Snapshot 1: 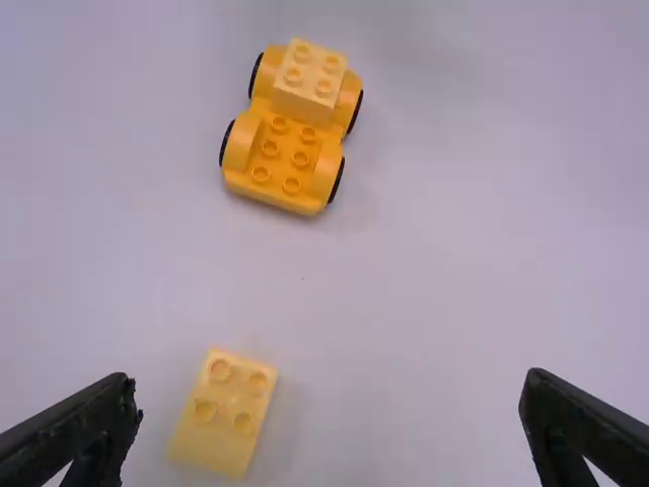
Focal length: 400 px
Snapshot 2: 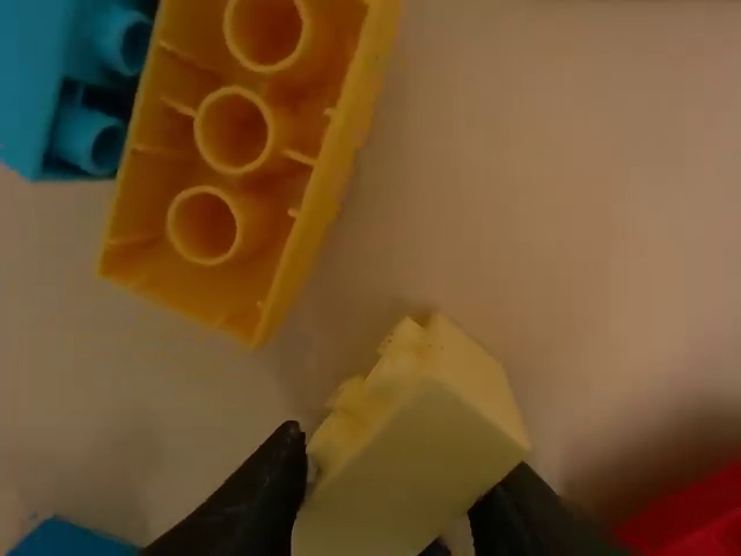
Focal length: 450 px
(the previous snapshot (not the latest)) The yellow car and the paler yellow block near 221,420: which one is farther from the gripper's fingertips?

The yellow car.

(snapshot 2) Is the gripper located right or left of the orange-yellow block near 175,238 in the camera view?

Right.

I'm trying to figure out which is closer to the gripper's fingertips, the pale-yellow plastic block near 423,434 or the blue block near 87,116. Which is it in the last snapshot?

The pale-yellow plastic block.

